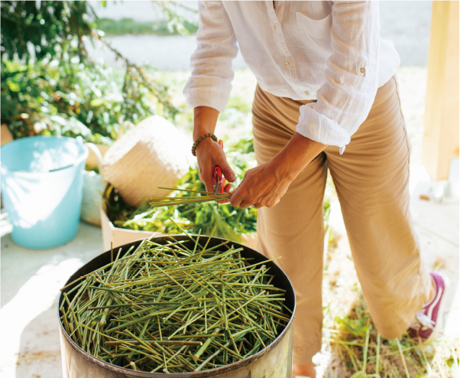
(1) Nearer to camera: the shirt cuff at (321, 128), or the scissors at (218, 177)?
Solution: the shirt cuff
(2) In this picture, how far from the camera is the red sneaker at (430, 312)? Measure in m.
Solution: 2.126 meters
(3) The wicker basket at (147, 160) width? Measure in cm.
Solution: 33.5 centimeters
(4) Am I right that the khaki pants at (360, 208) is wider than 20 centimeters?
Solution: yes
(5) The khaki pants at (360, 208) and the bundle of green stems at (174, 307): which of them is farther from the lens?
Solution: the khaki pants
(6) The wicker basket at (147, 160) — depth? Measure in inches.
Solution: 97.1 inches
